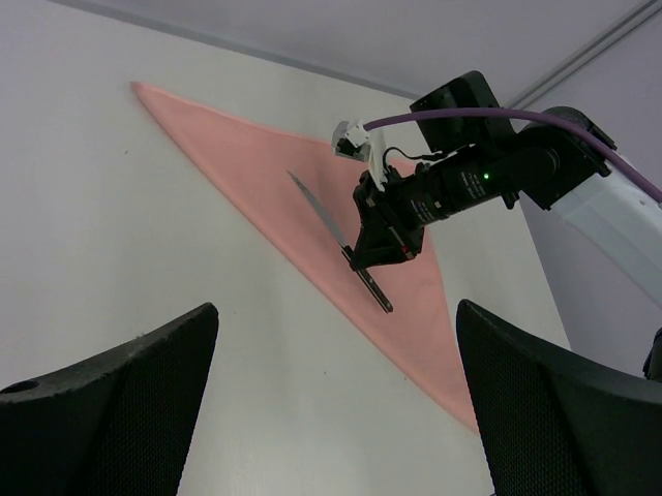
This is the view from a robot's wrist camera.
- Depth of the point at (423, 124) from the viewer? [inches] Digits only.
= 15.2
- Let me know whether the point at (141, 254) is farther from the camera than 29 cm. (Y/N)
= Y
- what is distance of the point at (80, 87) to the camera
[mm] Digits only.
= 485
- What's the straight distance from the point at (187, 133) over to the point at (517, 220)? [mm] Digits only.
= 680
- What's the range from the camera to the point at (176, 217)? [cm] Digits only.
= 48.5
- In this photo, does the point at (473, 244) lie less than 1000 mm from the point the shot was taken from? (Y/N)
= Y
